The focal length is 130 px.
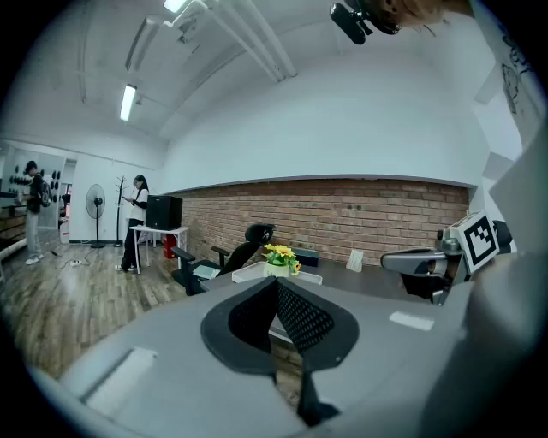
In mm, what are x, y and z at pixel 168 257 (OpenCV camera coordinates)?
(-2142, 812, 2078)

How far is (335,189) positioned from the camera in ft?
3.243

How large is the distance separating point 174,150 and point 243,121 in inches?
88.26

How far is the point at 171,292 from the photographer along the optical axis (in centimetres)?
120.7

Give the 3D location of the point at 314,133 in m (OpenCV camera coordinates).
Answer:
(0.320, -0.695, 0.946)

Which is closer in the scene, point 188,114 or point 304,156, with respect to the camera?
point 304,156

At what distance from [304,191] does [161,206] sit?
180.8 centimetres

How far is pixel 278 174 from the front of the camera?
1081mm

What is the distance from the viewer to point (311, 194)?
42.44 inches

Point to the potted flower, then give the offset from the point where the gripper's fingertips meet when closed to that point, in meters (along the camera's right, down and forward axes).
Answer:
(280, 257), offset (0.012, 0.137, 0.466)

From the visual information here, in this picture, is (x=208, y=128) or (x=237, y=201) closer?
(x=237, y=201)

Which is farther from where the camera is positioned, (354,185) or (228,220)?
(228,220)

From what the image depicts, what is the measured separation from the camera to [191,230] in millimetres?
1934

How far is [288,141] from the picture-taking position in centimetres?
105.4

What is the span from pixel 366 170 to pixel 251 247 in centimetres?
97.8

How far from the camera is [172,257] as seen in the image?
7.045 feet

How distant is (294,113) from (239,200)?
1.080 metres

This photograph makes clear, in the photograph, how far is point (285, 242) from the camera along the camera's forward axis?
1162 millimetres
